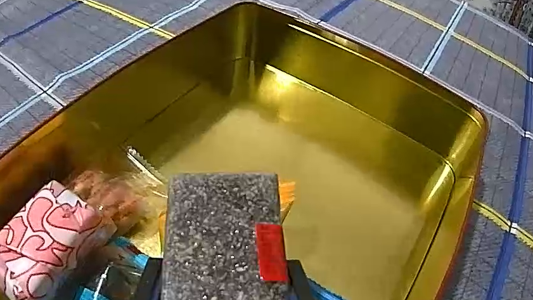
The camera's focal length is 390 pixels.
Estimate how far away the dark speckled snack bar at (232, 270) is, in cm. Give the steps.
Physical span: about 3.4 cm
Opposite edges: (161, 275), (286, 268)
Apparent span = sqrt((286 - 161)^2 + (275 - 268)^2) = 125 px
Depth = focal length * physical span / apparent span = 390 * 3.4 / 125 = 10.6 cm
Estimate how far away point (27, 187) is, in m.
0.17
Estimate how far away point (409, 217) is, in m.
0.20
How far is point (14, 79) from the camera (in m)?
0.27
